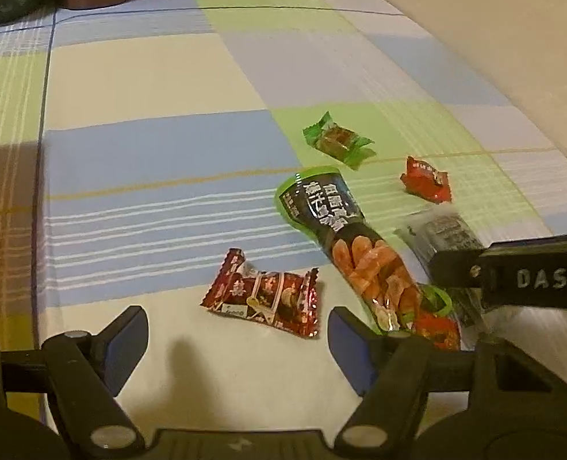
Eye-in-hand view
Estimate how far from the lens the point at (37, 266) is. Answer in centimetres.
20.0
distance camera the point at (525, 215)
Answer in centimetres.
29.6
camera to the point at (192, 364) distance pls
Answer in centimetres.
18.5
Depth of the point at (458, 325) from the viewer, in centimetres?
20.8
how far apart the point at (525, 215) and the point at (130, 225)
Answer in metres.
0.282
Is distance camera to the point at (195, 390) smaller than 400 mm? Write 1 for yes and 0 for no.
1
